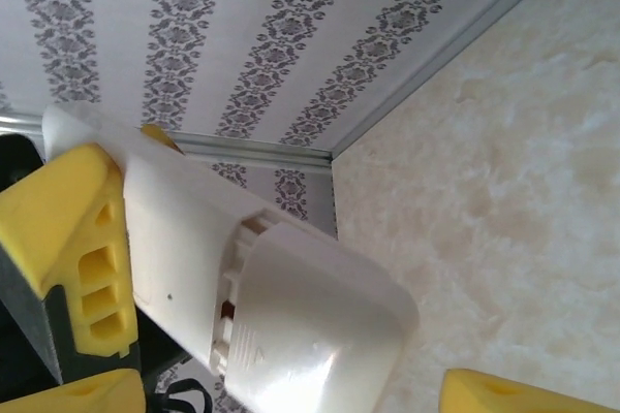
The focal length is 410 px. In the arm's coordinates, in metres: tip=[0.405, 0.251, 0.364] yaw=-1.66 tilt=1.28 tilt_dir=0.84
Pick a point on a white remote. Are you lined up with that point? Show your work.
White remote: pixel (217, 273)
Where the gripper would land if lowered vertically: (292, 389)
Gap right in the picture ≈ -0.004 m
Gap up in the picture ≈ 0.027 m
Picture right, in the arm's axes = (cos(yaw), sin(yaw)) = (cos(-1.66), sin(-1.66)) = (-0.089, -0.996)
Picture up, in the arm's axes = (-sin(yaw), cos(yaw)) = (0.996, -0.089)
Move = gap right × picture right + gap up × picture up = -0.004 × (-0.089, -0.996) + 0.027 × (0.996, -0.089) = (0.027, 0.002) m
Goal = tip + move = (0.405, 0.251) + (0.027, 0.002) = (0.432, 0.253) m
Length of the move = √(0.027² + 0.002²) = 0.027 m
Lined up (within 0.02 m)? 0.027 ≥ 0.02, so no
